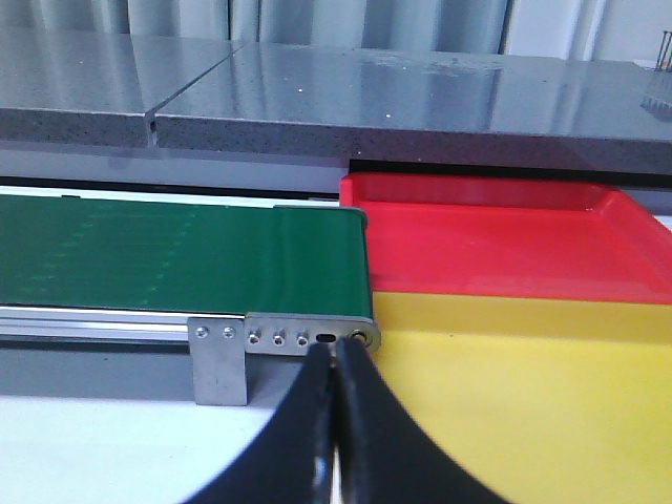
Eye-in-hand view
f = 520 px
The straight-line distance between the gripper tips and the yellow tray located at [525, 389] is 27.8 cm.
